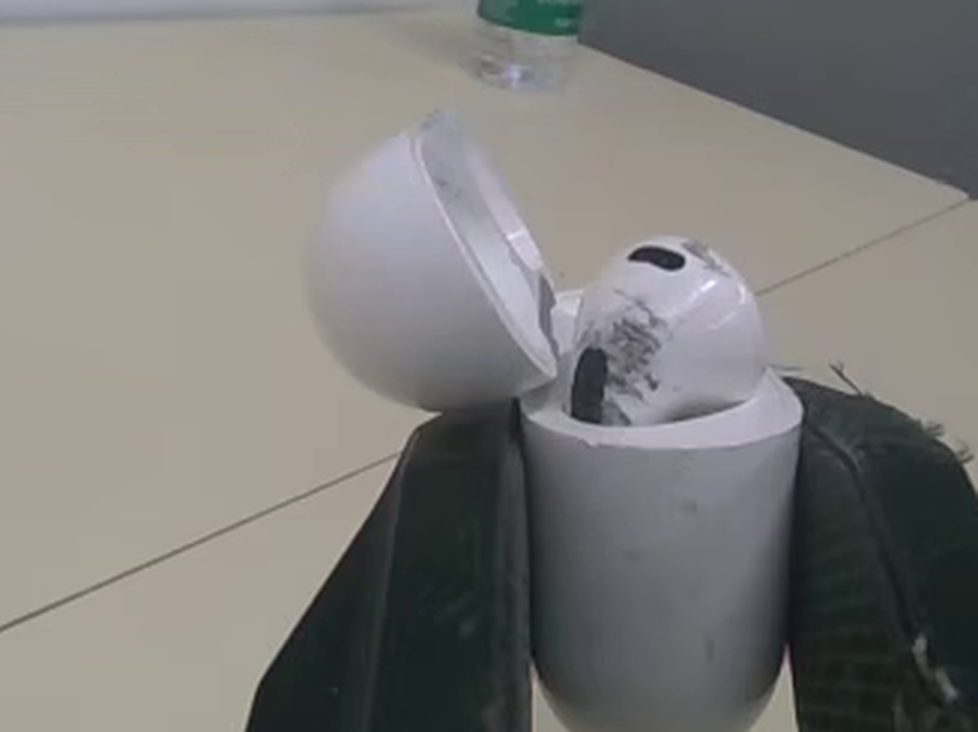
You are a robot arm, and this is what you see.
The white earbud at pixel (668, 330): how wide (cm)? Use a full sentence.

A grasp on the white earbud at pixel (668, 330) requires a jaw opening of about 1.3 cm.

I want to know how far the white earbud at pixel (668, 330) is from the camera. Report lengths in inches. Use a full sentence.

The white earbud at pixel (668, 330) is at a depth of 3.2 in.

